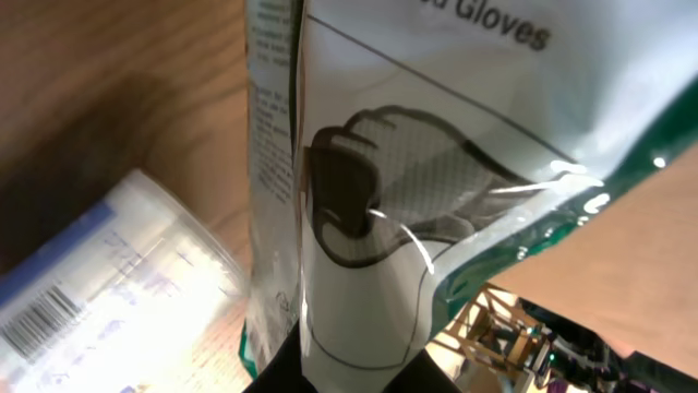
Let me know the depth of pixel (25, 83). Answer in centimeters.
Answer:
14.7 cm
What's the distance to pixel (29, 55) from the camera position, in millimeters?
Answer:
146 mm
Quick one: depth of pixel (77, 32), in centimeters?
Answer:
15.4 cm
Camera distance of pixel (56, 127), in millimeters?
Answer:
157 mm
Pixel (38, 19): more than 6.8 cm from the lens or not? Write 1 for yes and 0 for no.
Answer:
1
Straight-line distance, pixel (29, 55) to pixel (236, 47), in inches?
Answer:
3.7 in
